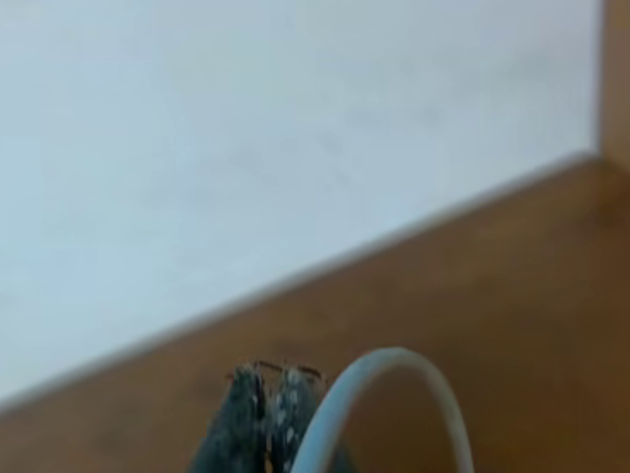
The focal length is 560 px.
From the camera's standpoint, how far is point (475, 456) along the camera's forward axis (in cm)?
39.0

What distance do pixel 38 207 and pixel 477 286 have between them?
37.8 centimetres

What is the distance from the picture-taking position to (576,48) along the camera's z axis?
1.782 feet

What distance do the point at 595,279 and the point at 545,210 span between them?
0.096 m

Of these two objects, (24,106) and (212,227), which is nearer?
(24,106)

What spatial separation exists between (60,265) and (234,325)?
16.9 centimetres

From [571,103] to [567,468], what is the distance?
361 mm

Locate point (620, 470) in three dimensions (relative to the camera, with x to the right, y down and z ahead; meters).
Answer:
(0.188, 0.145, 0.367)

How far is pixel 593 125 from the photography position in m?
0.599

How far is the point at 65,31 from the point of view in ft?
1.198

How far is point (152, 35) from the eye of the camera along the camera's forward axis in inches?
15.32

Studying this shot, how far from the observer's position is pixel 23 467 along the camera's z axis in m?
0.447

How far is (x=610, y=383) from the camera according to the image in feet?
1.356

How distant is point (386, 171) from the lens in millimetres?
536

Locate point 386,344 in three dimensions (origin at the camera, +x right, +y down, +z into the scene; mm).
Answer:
(59, 90, 477)

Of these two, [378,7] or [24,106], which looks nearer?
[24,106]

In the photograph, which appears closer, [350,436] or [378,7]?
[350,436]
